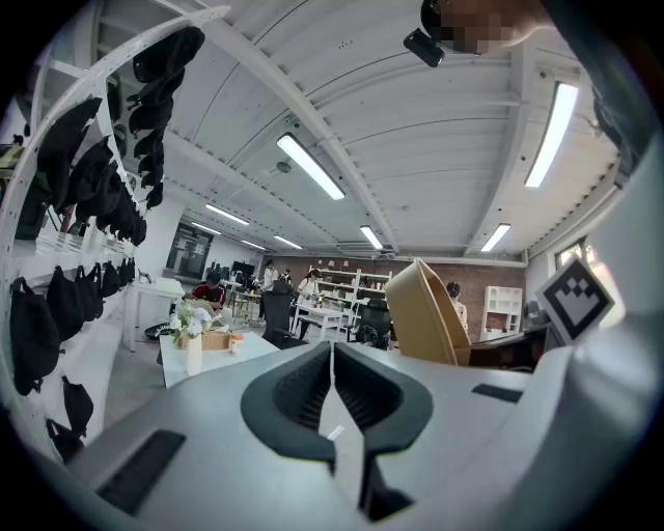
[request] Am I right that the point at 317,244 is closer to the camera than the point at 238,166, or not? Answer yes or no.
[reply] no
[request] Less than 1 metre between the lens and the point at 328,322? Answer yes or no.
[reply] no
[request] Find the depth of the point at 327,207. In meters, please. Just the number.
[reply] 3.36
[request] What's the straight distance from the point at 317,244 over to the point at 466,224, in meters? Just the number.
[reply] 4.14
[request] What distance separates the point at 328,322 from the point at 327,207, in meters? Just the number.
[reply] 2.39
